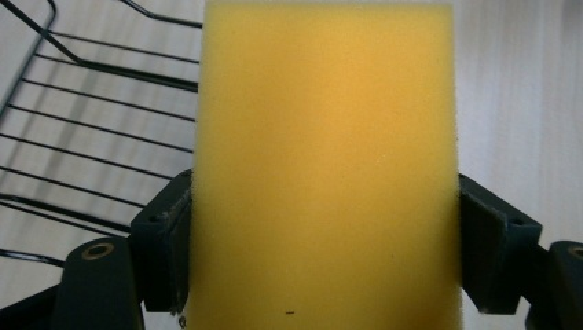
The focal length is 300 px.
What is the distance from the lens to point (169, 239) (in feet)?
0.22

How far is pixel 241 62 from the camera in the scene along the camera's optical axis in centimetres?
7.1

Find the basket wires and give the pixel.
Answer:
(88, 145)

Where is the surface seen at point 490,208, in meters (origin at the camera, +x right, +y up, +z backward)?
(0.047, -0.010, -0.070)

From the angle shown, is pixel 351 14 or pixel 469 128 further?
pixel 469 128

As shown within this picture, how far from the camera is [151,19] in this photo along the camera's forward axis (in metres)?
0.22

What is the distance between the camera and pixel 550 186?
0.19m

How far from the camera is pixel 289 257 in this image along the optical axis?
2.75 inches

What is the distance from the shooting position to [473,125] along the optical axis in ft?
0.65

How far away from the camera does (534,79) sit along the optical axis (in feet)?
0.67

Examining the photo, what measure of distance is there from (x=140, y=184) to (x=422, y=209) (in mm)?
180

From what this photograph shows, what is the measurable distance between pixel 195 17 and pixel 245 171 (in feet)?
0.65

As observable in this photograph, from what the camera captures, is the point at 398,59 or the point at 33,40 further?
the point at 33,40

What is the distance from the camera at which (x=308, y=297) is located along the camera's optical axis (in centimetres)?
7.0

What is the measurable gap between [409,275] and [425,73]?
0.163 ft

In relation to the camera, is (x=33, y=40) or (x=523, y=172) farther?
(x=33, y=40)

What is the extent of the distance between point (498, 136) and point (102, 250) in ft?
0.73

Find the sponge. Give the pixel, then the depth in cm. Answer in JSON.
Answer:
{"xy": [323, 165], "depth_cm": 7.0}

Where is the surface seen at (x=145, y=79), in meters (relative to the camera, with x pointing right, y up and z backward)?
(-0.105, 0.062, -0.213)
